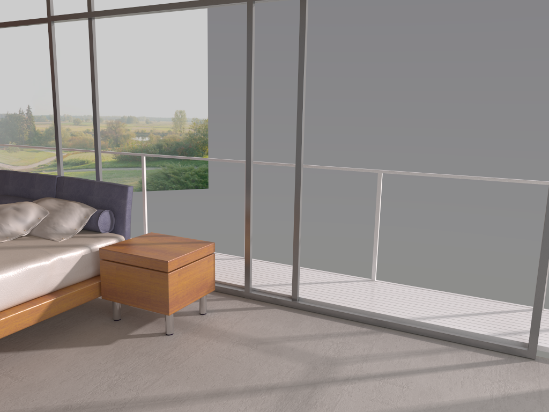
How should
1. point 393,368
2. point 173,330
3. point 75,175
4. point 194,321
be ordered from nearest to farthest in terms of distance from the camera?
point 393,368
point 173,330
point 194,321
point 75,175

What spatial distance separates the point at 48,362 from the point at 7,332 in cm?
30

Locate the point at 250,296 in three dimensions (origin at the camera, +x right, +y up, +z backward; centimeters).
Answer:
(-20, -77, -402)

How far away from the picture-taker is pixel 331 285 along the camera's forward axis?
4174mm

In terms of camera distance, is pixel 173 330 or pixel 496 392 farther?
pixel 173 330

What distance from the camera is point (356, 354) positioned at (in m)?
3.13

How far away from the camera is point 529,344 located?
3089 mm

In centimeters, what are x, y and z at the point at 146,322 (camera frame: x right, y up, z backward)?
(-95, -87, -354)

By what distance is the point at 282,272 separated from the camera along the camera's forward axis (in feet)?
14.8

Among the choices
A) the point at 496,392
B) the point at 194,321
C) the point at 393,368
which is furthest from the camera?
the point at 194,321

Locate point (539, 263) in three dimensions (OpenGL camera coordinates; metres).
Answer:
(1.67, -0.36, -2.99)

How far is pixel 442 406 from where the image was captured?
2574mm

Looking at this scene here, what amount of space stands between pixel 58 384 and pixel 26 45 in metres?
21.9

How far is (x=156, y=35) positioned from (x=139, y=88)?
2.64 meters

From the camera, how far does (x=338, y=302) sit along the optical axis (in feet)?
12.4

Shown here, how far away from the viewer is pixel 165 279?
3194 millimetres

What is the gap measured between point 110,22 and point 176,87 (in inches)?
162

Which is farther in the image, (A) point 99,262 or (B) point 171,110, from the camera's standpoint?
(B) point 171,110

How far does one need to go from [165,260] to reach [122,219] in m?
0.93

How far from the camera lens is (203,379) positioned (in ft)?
9.18

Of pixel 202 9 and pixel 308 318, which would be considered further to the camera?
pixel 202 9

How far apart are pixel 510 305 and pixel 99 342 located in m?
3.13

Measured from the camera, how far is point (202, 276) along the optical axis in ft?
11.6
